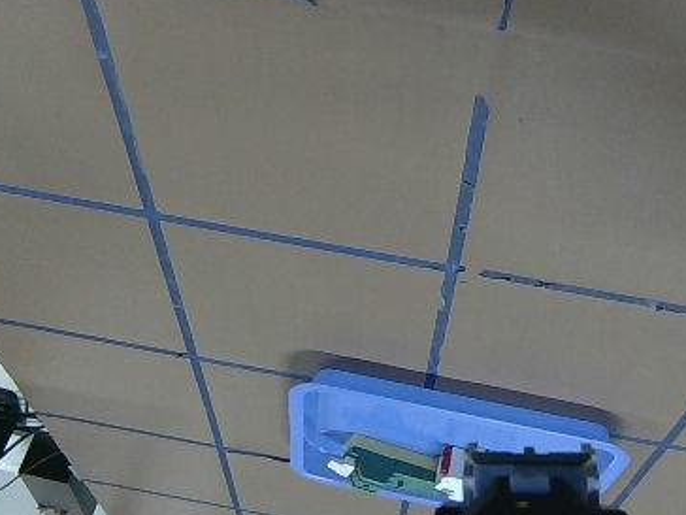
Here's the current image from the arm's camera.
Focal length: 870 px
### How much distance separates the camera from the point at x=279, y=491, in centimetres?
It's roughly 118.7 centimetres from the lens.

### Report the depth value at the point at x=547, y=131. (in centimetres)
It's 52.5 centimetres away.

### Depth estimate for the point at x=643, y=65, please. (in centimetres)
The depth is 46.8 centimetres.

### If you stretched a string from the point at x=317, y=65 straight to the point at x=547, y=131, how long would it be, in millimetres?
Straight line: 145 millimetres.

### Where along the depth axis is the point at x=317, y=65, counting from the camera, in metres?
The point at x=317, y=65 sits about 0.522 metres away.

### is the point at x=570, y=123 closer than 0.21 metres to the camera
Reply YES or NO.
NO

